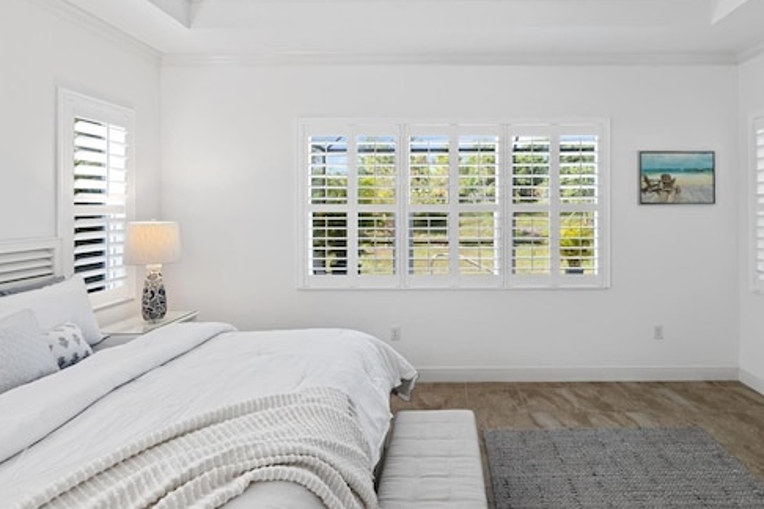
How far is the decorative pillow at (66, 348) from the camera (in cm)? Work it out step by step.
Edge pixels: (60, 324), (77, 362)
Physical span ≈ 19.7 cm
Span in pixels = √((77 - 60)² + (362 - 324)²) = 42 px
Focal length ≈ 520 px
Distance = focal length × physical span / span in pixels = 520 × 19.7 / 42 = 243.9 cm
